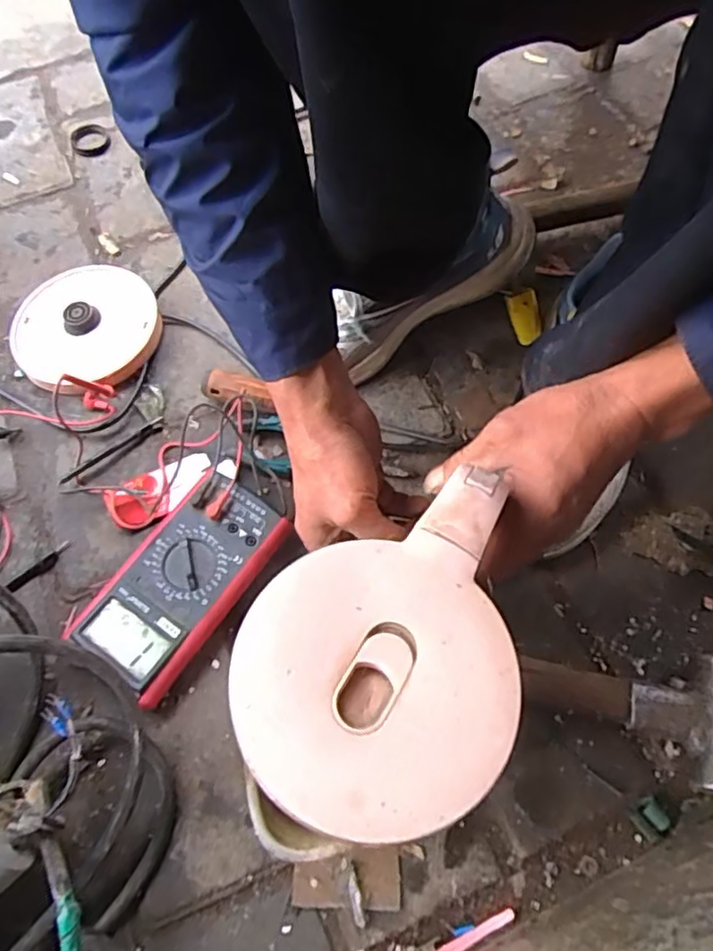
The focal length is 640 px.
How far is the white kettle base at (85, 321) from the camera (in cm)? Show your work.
Endpoints: (8, 331), (162, 330)
Physical size ≈ 15.0 cm
Size in pixels = √((162 − 8)² + (331 − 330)²) = 154 px
Distance from the camera = focal length × physical size ÷ size in pixels = 640 × 15.0 ÷ 154 = 62.3 cm
